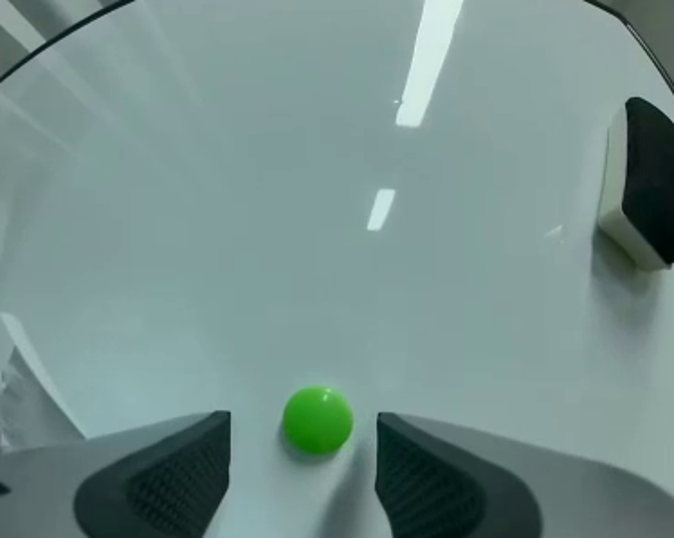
Q1. What's the z-distance of the green magnet near (316, 421) from the camera (millimetres)?
A1. It's roughly 108 mm from the lens.

Q2. For the log: distance between the surface at (258, 243) and the surface at (188, 191) (millimetres)?
A2. The distance is about 56 mm.

Q3. Give the 3D distance separating the surface at (420, 220) and the green magnet near (316, 421). Give it in millimetres.
A3. Best guess: 106 mm.

Q4. How far into the scene is the surface at (188, 191), counting from the camera (millimetres)?
A4. I'd say 138 mm.

Q5. Compared with the surface at (373, 49), is the surface at (280, 348) farther from the camera? (Y/N)
A5. N

Q6. From the camera, how far is the surface at (420, 220) (millimetres)?
A6. Somewhere near 133 mm.

